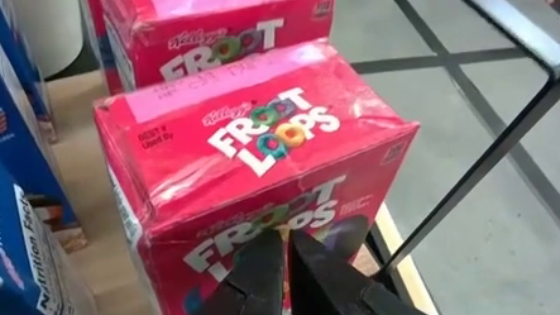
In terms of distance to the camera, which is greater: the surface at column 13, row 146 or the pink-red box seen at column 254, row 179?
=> the surface at column 13, row 146
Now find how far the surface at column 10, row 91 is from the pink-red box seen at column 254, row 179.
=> 3.4 inches
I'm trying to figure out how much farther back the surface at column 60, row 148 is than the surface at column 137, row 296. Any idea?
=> 1.7 inches
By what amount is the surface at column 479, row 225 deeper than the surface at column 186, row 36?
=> 45.7 inches
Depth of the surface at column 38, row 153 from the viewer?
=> 5.6 inches
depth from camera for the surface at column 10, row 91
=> 4.8 inches
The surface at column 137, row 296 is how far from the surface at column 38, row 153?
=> 3.2 inches
